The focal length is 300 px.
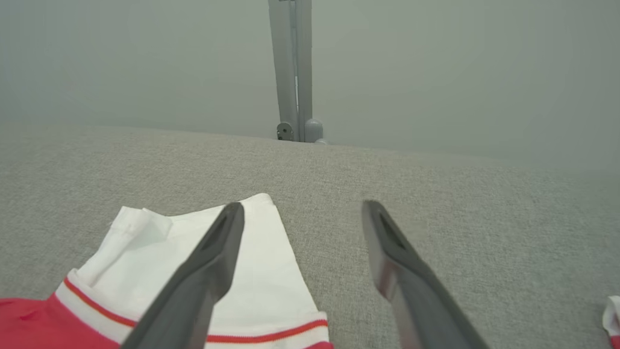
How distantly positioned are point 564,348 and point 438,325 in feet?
0.512

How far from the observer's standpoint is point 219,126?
693 millimetres

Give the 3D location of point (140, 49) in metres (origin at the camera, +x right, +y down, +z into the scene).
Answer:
(-0.356, -0.264, 0.612)

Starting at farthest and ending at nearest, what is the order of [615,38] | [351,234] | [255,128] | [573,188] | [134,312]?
[255,128] > [615,38] > [573,188] > [351,234] > [134,312]

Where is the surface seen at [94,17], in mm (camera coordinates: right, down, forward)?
(-445, -326, 590)

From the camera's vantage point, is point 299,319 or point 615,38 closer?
point 299,319

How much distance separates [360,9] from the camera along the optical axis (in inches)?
19.79

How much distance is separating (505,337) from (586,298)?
68mm

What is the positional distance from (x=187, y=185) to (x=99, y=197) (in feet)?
0.257

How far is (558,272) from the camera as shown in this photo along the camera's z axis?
0.198m

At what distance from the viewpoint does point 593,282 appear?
191mm

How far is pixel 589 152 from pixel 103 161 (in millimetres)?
770

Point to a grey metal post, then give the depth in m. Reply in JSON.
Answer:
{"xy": [287, 55], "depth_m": 0.566}

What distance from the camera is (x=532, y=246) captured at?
215 mm

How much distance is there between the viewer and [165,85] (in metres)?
0.654

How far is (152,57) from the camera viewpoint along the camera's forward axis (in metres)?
0.618

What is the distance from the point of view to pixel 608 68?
1.552ft

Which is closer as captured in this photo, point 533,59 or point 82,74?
point 533,59
